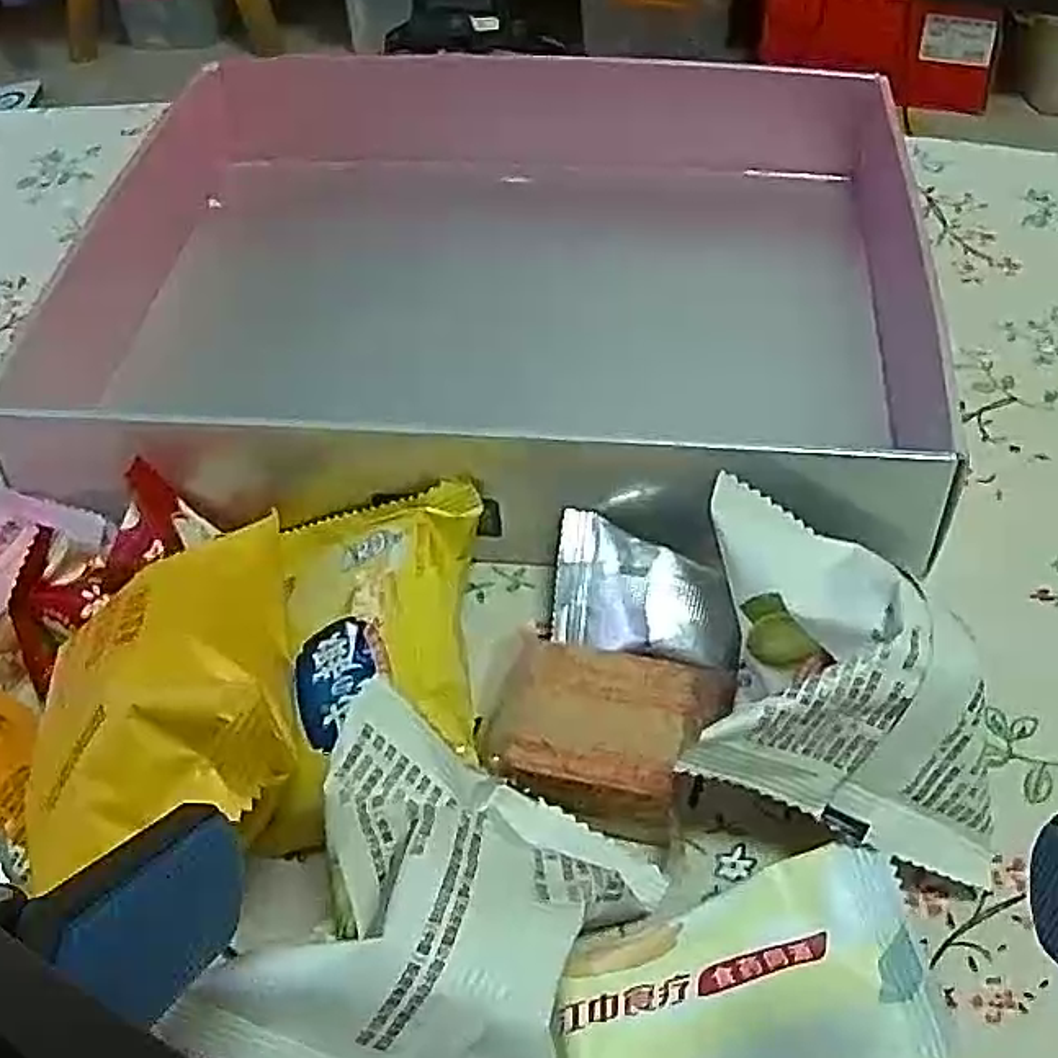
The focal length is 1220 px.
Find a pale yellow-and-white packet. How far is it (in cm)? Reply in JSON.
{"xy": [857, 713], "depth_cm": 22.7}
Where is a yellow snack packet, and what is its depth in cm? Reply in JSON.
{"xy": [167, 699], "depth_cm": 18.6}
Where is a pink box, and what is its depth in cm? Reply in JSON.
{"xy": [604, 285], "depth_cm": 39.0}
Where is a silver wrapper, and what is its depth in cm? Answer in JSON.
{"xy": [622, 596], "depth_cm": 28.2}
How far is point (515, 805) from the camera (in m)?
0.24
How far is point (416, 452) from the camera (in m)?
0.28
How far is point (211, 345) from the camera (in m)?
0.37
